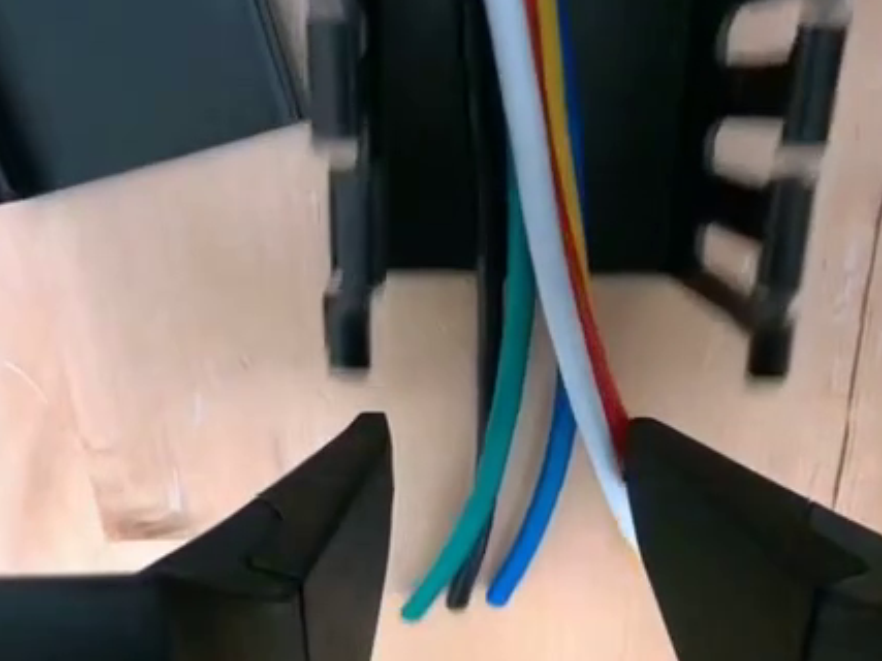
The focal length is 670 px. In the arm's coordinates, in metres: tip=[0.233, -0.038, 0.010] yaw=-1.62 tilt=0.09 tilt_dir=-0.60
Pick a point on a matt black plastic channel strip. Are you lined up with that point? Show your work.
Matt black plastic channel strip: pixel (403, 141)
Where the gripper would land: (514, 437)
Offset right in the image ≈ -0.017 m
Offset up in the image ≈ 0.049 m
Image right, in the arm's axes = (cos(yaw), sin(yaw)) = (cos(-1.62), sin(-1.62)) = (-0.049, -0.999)
Image up, in the arm's axes = (-sin(yaw), cos(yaw)) = (0.999, -0.049)
Move = offset right × image right + offset up × image up = -0.017 × (-0.049, -0.999) + 0.049 × (0.999, -0.049) = (0.050, 0.015) m
Goal = tip + move = (0.233, -0.038) + (0.050, 0.015) = (0.283, -0.023) m
Distance to move = √(0.050² + 0.015²) = 0.052 m
Lined up (within 0.02 m)? 0.052 ≥ 0.02, so no
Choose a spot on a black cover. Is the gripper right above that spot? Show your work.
Black cover: pixel (106, 69)
Where the gripper would land: (514, 437)
Offset right in the image ≈ -0.065 m
Offset up in the image ≈ 0.061 m
Image right, in the arm's axes = (cos(yaw), sin(yaw)) = (cos(-1.62), sin(-1.62)) = (-0.049, -0.999)
Image up, in the arm's axes = (-sin(yaw), cos(yaw)) = (0.999, -0.049)
Move = offset right × image right + offset up × image up = -0.065 × (-0.049, -0.999) + 0.061 × (0.999, -0.049) = (0.064, 0.062) m
Goal = tip + move = (0.233, -0.038) + (0.064, 0.062) = (0.297, 0.024) m
Distance to move = √(0.064² + 0.062²) = 0.089 m
Lined up (within 0.02 m)? 0.089 ≥ 0.02, so no
